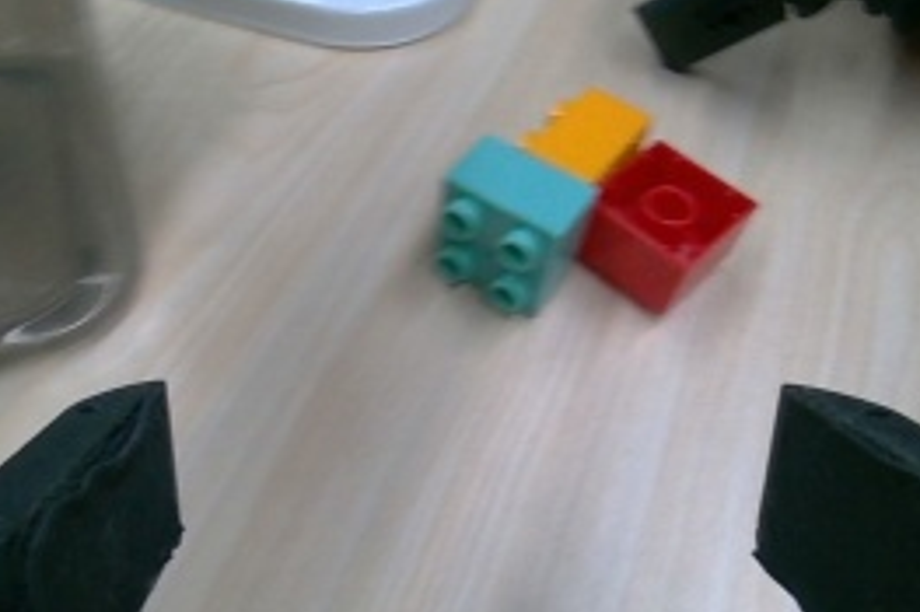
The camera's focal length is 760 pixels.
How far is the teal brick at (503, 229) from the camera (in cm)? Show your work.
Physical size ≈ 3.4 cm
Endpoints: (475, 286), (538, 161)
Size in the image = √((538 - 475)² + (286 - 161)²) = 140 px
Distance = focal length · physical size / size in the image = 760 · 3.4 / 140 = 18.5 cm
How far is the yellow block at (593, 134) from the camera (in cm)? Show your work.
Physical size ≈ 2.1 cm
Endpoints: (555, 115), (630, 153)
Size in the image = √((630 - 555)² + (153 - 115)²) = 84 px
Distance = focal length · physical size / size in the image = 760 · 2.1 / 84 = 19.0 cm
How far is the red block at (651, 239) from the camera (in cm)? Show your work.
Physical size ≈ 3.8 cm
Endpoints: (618, 290), (699, 167)
Size in the image = √((699 - 618)² + (290 - 167)²) = 147 px
Distance = focal length · physical size / size in the image = 760 · 3.8 / 147 = 19.6 cm
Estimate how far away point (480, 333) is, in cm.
19.4
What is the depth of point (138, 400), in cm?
9.0
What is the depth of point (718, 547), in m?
0.167
